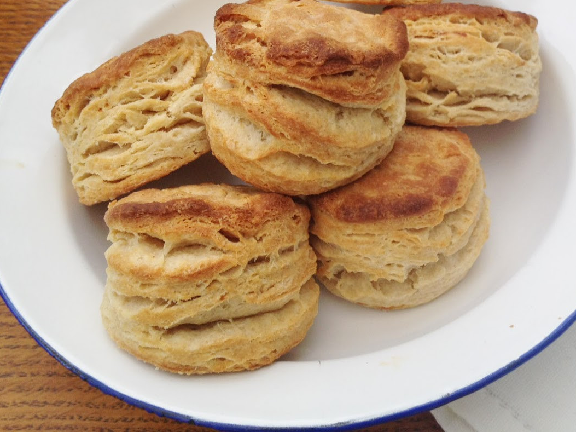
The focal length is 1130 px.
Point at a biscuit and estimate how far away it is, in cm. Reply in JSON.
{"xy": [209, 276], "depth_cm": 34.3}
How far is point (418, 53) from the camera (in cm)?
39.5
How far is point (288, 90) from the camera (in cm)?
36.0
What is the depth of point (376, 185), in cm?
37.2
